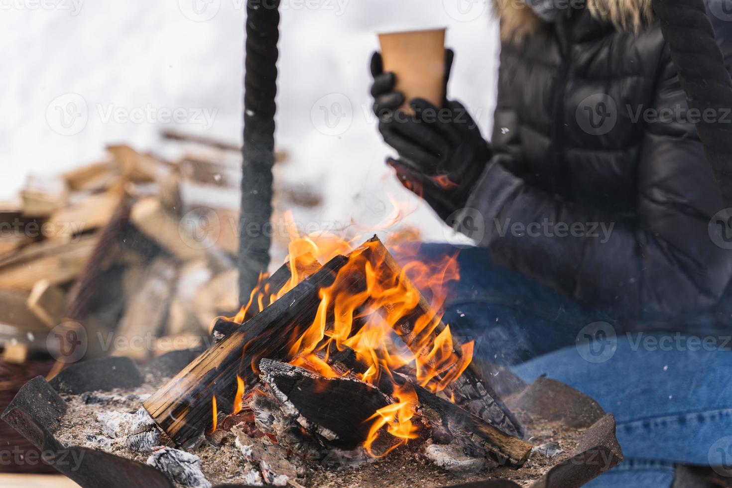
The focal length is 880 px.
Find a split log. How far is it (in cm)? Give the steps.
Position in the image: (237, 359)
Opposite edges: (161, 427), (347, 261)
Span in the image = sqrt((347 - 161)**2 + (427 - 261)**2) = 249 px
Real span ~ 25.2 cm
Depth = focal length * real span / span in the image = 880 * 25.2 / 249 = 89.1 cm
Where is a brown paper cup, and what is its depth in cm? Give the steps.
Position in the image: (416, 63)
Opposite edges: (403, 32), (437, 106)
Span in the image = sqrt((437 - 403)**2 + (106 - 32)**2) = 81 px
Real span ~ 10.0 cm
Depth = focal length * real span / span in the image = 880 * 10.0 / 81 = 108.6 cm
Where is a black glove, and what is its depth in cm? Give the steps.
Position in the image: (429, 143)
Opposite edges: (372, 56), (466, 201)
Span in the image = sqrt((466 - 372)**2 + (201 - 56)**2) = 173 px
Real span ~ 24.6 cm
Depth = focal length * real span / span in the image = 880 * 24.6 / 173 = 125.1 cm
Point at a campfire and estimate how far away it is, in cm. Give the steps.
Position in the image: (343, 366)
Opposite edges: (162, 387), (481, 378)
Span in the image = sqrt((481 - 162)**2 + (387 - 378)**2) = 319 px
Real span ~ 33.2 cm
Depth = focal length * real span / span in the image = 880 * 33.2 / 319 = 91.6 cm
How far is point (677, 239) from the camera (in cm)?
112.4
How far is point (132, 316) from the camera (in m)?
1.68
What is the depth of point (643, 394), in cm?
112.3
